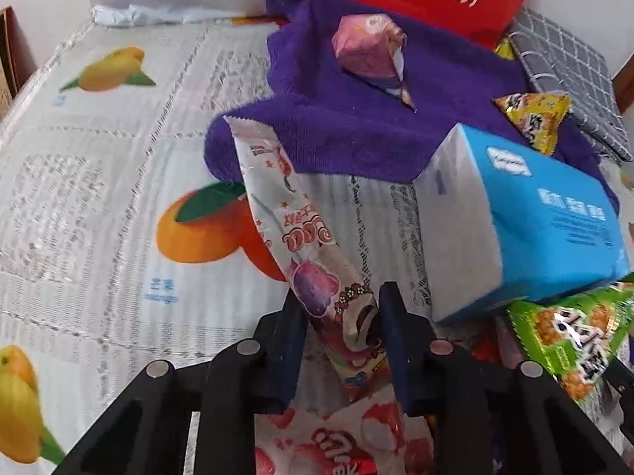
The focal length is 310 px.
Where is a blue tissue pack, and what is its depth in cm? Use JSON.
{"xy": [512, 222], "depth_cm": 11.6}
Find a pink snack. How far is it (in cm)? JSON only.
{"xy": [338, 303], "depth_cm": 10.6}
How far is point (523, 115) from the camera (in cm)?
26.0
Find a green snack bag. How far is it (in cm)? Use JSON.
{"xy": [575, 336], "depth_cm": 10.4}
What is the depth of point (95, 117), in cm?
14.6
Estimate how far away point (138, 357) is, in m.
0.097
